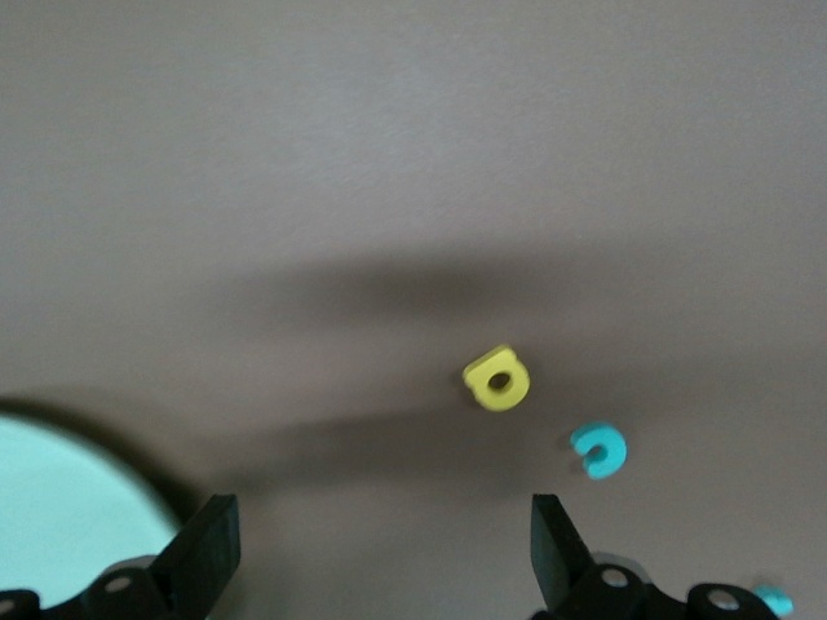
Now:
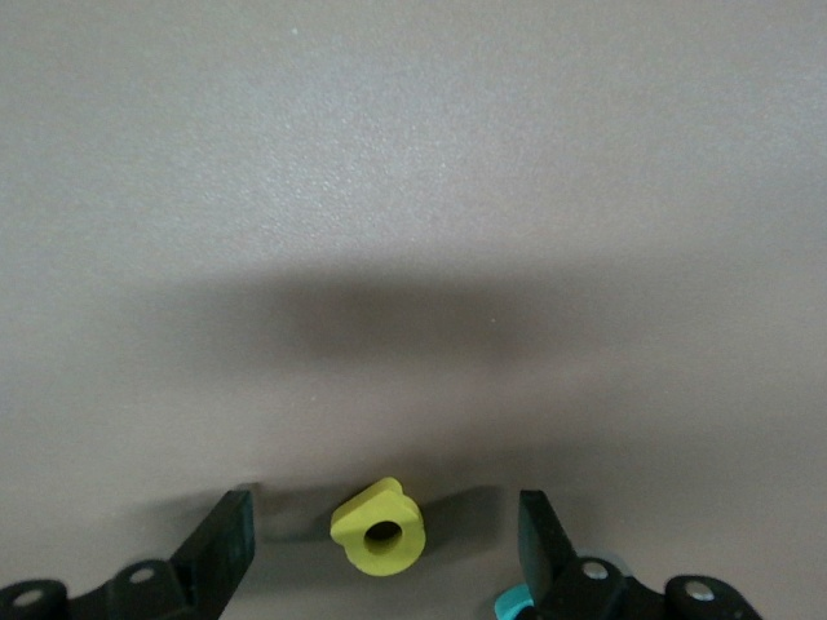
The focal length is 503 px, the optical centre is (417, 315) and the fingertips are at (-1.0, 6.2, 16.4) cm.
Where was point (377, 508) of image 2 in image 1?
[496, 363]
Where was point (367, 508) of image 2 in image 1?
[489, 363]
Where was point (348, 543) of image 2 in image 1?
[476, 387]
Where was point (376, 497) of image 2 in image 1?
[494, 357]
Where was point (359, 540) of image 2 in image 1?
[484, 386]
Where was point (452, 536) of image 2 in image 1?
[542, 393]
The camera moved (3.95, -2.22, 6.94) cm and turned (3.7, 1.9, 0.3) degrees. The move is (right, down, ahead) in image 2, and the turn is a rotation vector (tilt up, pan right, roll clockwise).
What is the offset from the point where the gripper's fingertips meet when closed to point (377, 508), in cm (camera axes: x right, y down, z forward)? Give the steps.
In image 1: (496, 363)
Lens distortion: small
With the camera's turn undone = (496, 363) rotated by (-3.7, -1.9, -0.3) degrees = (480, 395)
Parallax in y = 395 - 508 = -113 px
Pixels from centre = 395 - 315 = 80 px
Depth = (focal length * move down - pixels from centre * move ahead) / parallax = (503 * (-2.22) - 80 * 6.94) / (-113) = (-1116.66 - 555.2) / (-113) = -1671.86 / (-113) = 14.8 cm
Right of the camera = (x - centre x) * depth / focal length = (377 - 417) * 14.8 / 503 = -1.2 cm
Down from the camera = (y - centre y) * depth / focal length = (508 - 315) * 14.8 / 503 = 5.7 cm
Offset = (right, down, depth) - fingertips = (-1.2, 5.7, 14.8) - (-1.0, 6.2, 16.4) = (-0.2, -0.5, -1.6) cm
Between the fingers? yes
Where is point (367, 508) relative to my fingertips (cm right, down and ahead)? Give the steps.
In image 1: (489, 363)
Lens distortion: small
With the camera's turn undone = (489, 363) rotated by (-3.7, -1.9, -0.3) degrees = (473, 395)
Parallax in y = 395 - 508 = -113 px
Pixels from centre = 395 - 315 = 80 px
Depth = (focal length * move down - pixels from centre * move ahead) / parallax = (503 * (-2.22) - 80 * 6.94) / (-113) = (-1116.66 - 555.2) / (-113) = -1671.86 / (-113) = 14.8 cm
Right of the camera = (x - centre x) * depth / focal length = (367 - 417) * 14.8 / 503 = -1.5 cm
Down from the camera = (y - centre y) * depth / focal length = (508 - 315) * 14.8 / 503 = 5.7 cm
Offset = (right, down, depth) - fingertips = (-1.5, 5.7, 14.8) - (-1.0, 6.2, 16.4) = (-0.5, -0.5, -1.6) cm
Between the fingers? yes
